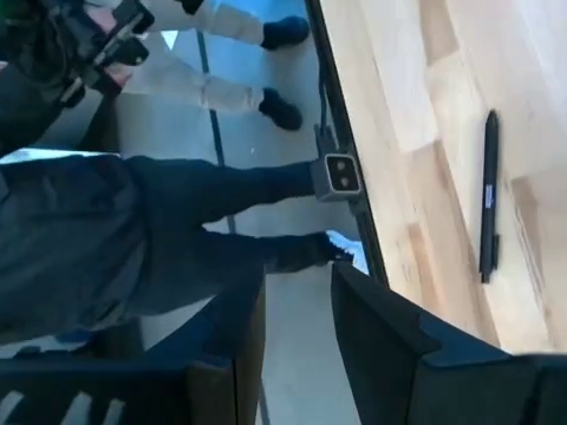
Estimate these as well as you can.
**Question:** Estimate the camera's range to the spot at (248,119).
1: 93.3cm 2: 196.6cm
**Answer:** 2: 196.6cm

**Question:** Depth to the spot at (292,19), please.
1: 166.0cm 2: 286.6cm 3: 96.2cm 4: 494.7cm
**Answer:** 1: 166.0cm

**Question:** Find the distance between the spot at (456,293) and the camera.
1: 66.1cm 2: 123.2cm 3: 229.6cm 4: 35.5cm
**Answer:** 4: 35.5cm

**Question:** Say which is more distant from the camera: the spot at (312,93) or the spot at (514,348).
1: the spot at (312,93) 2: the spot at (514,348)
**Answer:** 1: the spot at (312,93)

**Question:** What's the distance to the spot at (489,169) from the camera position?
1: 120.4cm 2: 62.4cm 3: 32.3cm 4: 232.3cm
**Answer:** 3: 32.3cm

**Question:** I want to know how far the spot at (495,169) is from the camera.
1: 121.5cm 2: 62.5cm 3: 32.2cm
**Answer:** 3: 32.2cm

**Question:** For the log: distance between the spot at (312,93) and the spot at (495,169)?
1: 17.9cm 2: 70.1cm 3: 35.4cm 4: 139.0cm
**Answer:** 4: 139.0cm

